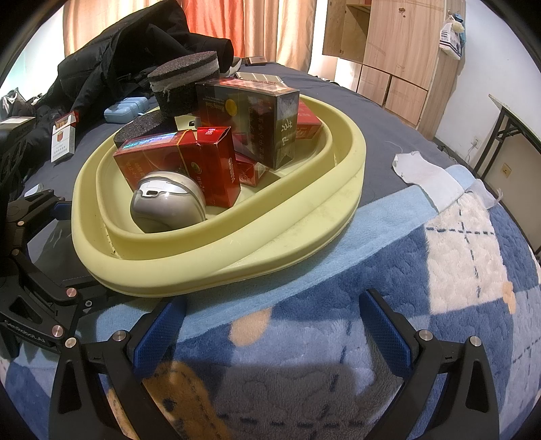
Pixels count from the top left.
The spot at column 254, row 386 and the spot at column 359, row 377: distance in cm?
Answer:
5.7 cm
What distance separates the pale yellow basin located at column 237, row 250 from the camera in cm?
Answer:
8.6 cm
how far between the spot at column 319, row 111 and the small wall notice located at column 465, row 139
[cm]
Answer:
not in the image
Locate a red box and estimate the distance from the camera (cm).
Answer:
column 189, row 165, 11.4 cm
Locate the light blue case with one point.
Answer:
column 125, row 108
